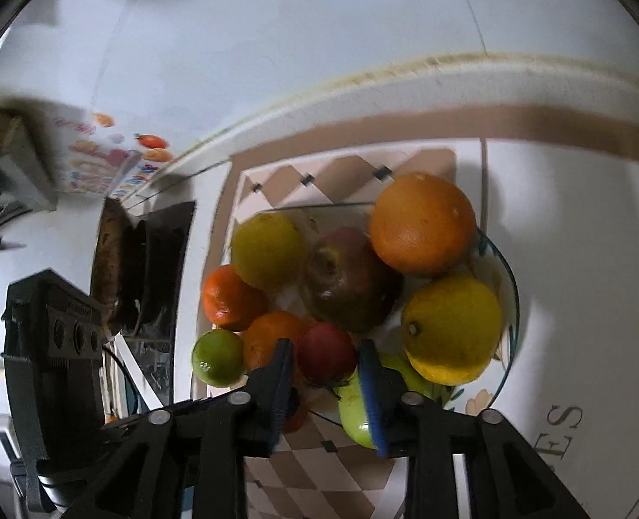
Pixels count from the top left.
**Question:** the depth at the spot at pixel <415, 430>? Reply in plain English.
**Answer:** Relative to the camera, the spot at pixel <415, 430> sits at a depth of 0.060 m.

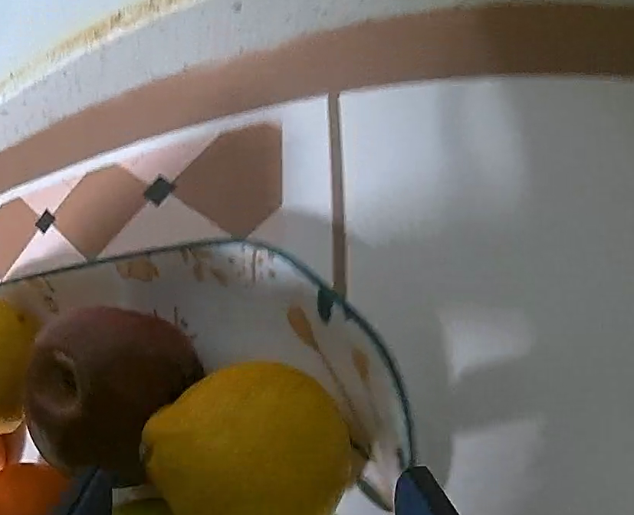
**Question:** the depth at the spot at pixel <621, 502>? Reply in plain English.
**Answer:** Relative to the camera, the spot at pixel <621, 502> sits at a depth of 0.118 m.

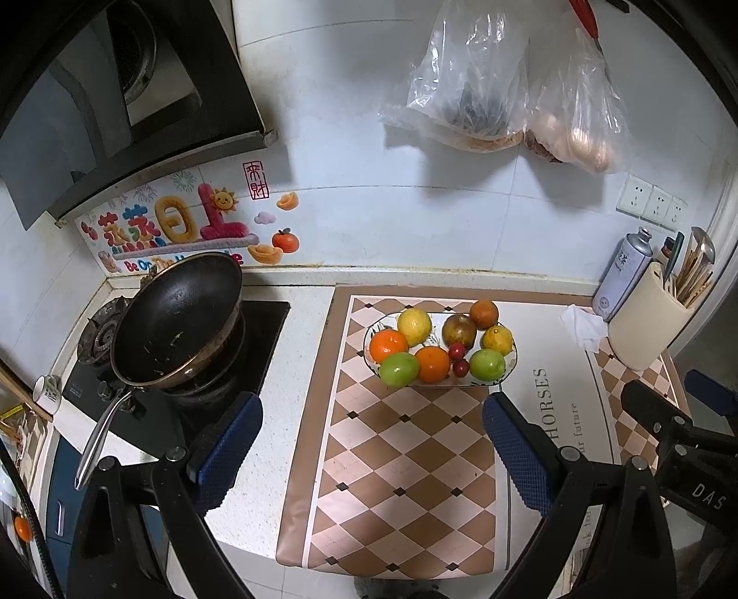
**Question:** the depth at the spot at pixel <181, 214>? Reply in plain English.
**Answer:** Relative to the camera, the spot at pixel <181, 214> sits at a depth of 0.511 m.

